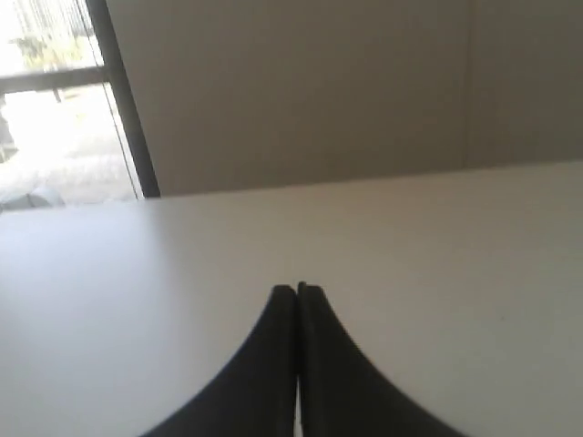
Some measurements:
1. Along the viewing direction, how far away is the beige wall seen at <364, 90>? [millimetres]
772mm
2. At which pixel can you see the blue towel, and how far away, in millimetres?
I can't spot any blue towel.
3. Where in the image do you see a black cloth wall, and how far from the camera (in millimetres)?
I can't find the black cloth wall in this picture.
